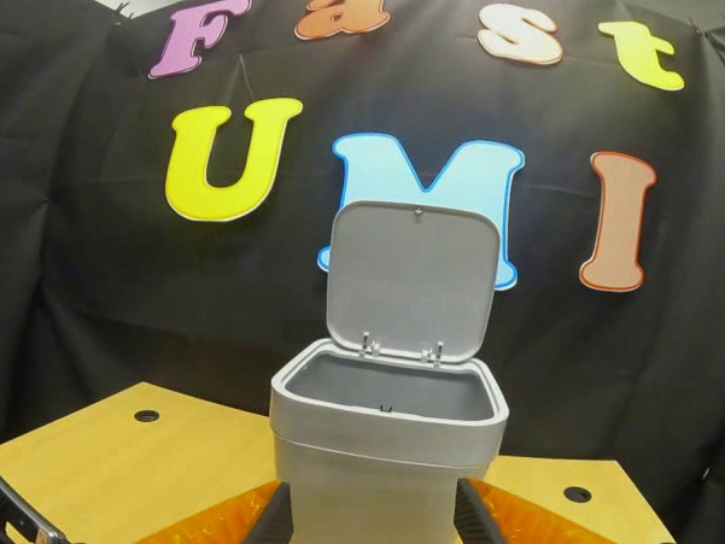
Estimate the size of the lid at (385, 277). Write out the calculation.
Physical span ≈ 18.4 cm
Edge pixels: (328, 271), (493, 289)
Span in the image = √((493 - 328)² + (289 - 271)²) = 166 px
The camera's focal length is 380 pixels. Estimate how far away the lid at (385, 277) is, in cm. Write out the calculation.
Distance from the camera = focal length · physical span / span in the image = 380 · 18.4 / 166 = 42.1 cm
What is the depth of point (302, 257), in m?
0.671
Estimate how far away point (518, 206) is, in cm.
59.4
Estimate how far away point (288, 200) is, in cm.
65.4
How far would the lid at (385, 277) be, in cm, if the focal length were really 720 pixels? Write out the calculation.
Distance from the camera = focal length · physical span / span in the image = 720 · 18.4 / 166 = 79.8 cm
